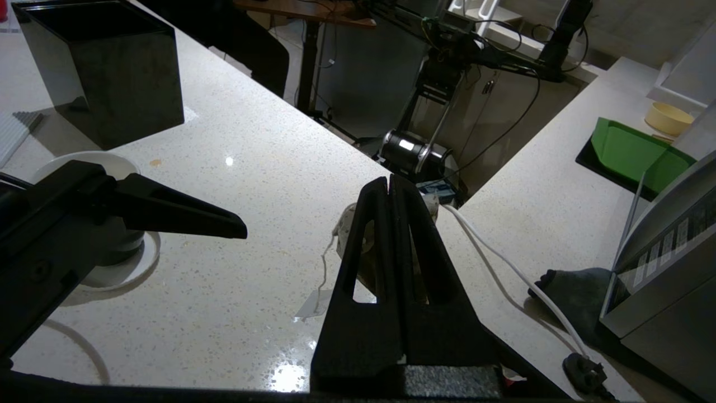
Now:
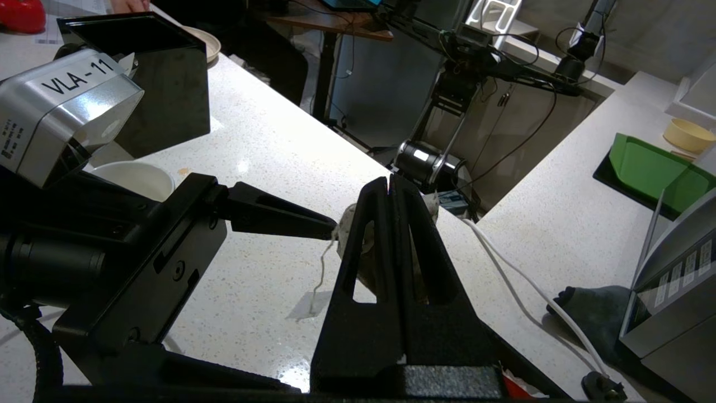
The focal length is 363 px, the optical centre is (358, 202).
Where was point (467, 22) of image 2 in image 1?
[450, 9]
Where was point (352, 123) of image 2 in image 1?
[337, 114]
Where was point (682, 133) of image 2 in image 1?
[663, 116]
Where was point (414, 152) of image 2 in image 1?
[399, 142]
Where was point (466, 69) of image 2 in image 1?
[450, 56]
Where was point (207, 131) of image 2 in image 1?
[181, 121]
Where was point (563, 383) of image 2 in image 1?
[543, 366]
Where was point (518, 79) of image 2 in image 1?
[502, 66]
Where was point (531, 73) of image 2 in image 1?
[515, 60]
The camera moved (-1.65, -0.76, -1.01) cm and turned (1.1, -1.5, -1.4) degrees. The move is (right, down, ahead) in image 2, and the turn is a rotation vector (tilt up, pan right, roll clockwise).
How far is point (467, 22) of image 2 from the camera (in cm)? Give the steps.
In image 1: (450, 9)
Lens distortion: small
Corrected for the turn = (450, 9) rotated by (-1.1, 1.5, 1.4) degrees = (464, 19)
Shift in x = 464 − 467 = -3 px, too small to triangulate
Depth by eye ≈ 130.7 cm
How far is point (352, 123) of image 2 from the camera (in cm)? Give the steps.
In image 1: (337, 114)
Lens distortion: small
Corrected for the turn = (337, 114) rotated by (-1.1, 1.5, 1.4) degrees = (349, 121)
Shift in x = 349 − 352 = -3 px, too small to triangulate
Depth by eye ≈ 214.0 cm
